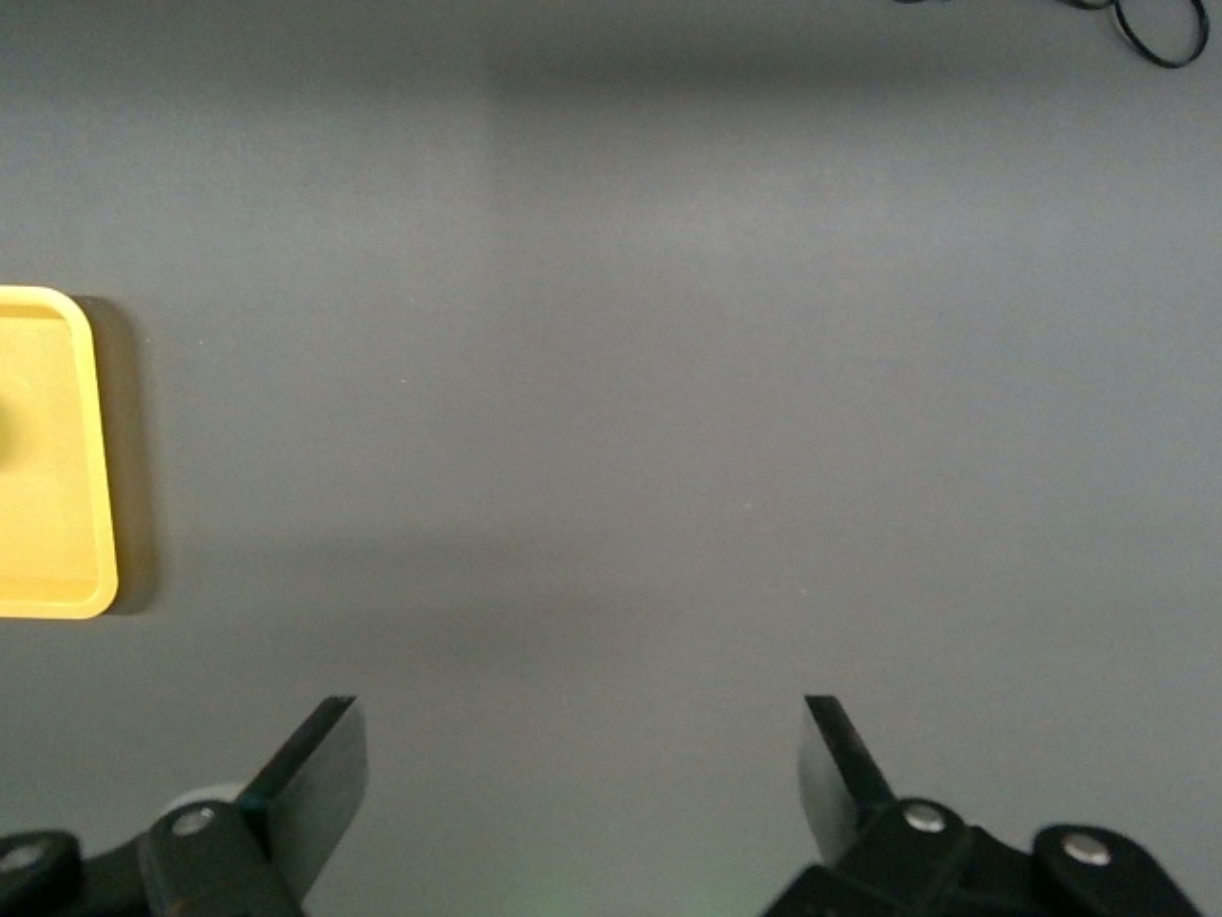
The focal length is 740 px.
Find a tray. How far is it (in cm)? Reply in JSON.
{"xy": [58, 535], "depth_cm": 61.5}
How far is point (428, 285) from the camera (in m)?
0.57
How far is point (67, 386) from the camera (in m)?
0.59
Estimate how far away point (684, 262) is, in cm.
56.6
